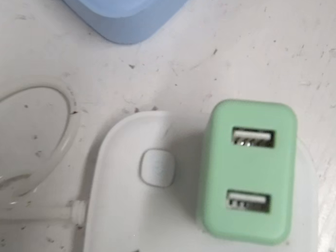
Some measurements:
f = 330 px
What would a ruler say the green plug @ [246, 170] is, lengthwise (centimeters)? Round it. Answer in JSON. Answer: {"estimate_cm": 4}
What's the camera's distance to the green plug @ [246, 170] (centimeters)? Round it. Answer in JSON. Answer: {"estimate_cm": 10}
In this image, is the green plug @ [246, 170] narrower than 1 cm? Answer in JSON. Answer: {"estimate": false}
